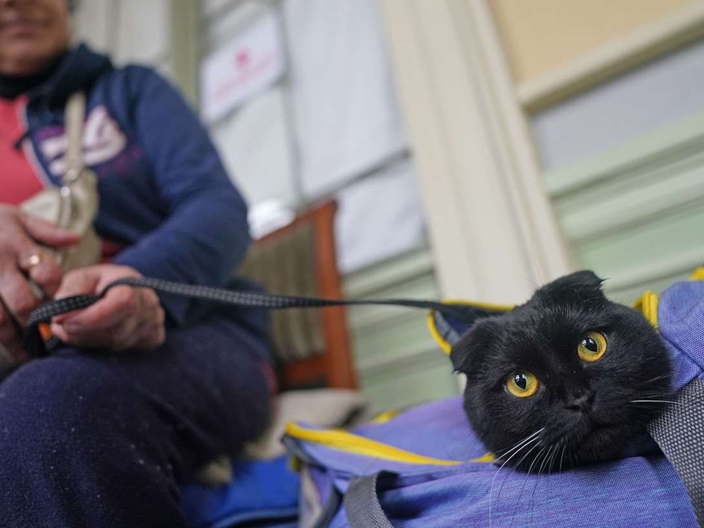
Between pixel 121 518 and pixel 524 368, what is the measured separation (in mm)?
288

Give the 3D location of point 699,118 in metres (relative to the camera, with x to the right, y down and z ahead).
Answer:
(0.39, -0.17, 0.66)

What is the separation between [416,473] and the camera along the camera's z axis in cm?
40

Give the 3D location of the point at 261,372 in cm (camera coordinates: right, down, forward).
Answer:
(-10, 12, 65)

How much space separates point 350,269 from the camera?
103 centimetres

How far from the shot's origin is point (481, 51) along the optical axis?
85cm

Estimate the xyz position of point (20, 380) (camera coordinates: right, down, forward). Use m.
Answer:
(-0.25, 0.09, 0.43)

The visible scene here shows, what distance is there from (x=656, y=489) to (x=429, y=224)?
1.92 ft

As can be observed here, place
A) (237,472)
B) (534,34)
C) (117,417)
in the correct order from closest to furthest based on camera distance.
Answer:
(117,417) → (237,472) → (534,34)

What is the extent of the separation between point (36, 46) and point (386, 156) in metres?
0.57

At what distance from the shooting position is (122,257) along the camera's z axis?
1.81ft

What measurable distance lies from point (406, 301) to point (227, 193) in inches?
12.1

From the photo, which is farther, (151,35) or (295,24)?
(151,35)

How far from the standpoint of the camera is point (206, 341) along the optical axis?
580 millimetres

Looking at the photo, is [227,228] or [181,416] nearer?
[181,416]

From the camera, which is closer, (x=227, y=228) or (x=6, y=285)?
(x=6, y=285)

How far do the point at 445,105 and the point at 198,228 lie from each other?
0.46 meters

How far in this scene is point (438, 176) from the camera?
860 millimetres

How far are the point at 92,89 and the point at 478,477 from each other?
27.5 inches

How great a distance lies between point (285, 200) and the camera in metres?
1.18

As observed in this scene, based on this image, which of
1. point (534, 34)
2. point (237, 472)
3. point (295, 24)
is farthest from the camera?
point (295, 24)

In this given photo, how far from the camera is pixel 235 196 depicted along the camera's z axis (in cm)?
68

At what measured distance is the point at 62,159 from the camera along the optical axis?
2.24ft
